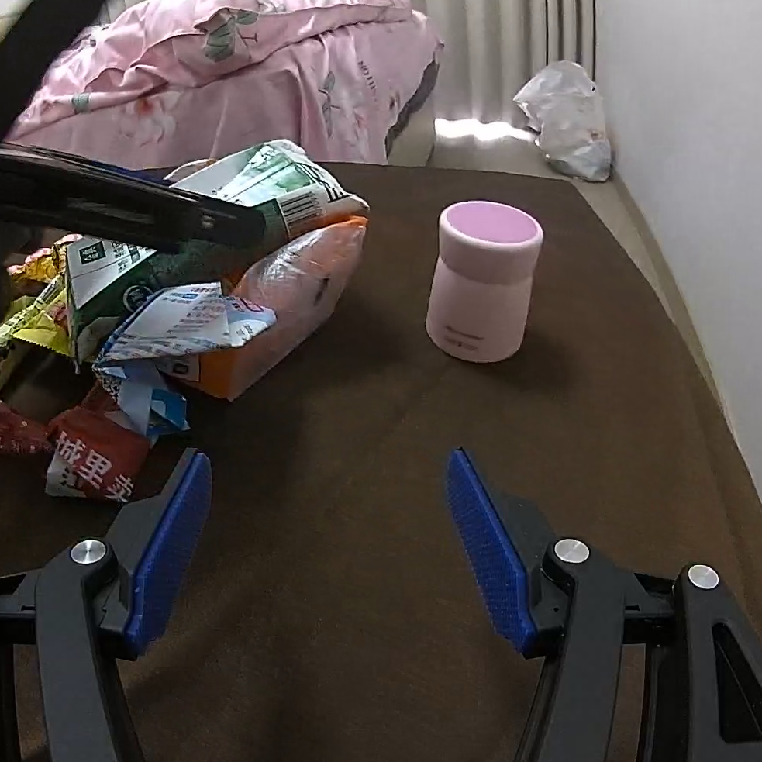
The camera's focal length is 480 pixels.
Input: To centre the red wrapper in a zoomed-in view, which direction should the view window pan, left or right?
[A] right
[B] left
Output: B
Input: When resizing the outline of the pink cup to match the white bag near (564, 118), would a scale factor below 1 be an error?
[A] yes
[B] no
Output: A
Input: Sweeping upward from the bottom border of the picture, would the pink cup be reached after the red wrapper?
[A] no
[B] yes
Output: B
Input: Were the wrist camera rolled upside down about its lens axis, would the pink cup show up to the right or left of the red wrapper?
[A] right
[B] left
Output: B
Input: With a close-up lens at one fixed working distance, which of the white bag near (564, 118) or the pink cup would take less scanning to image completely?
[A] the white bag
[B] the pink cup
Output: B
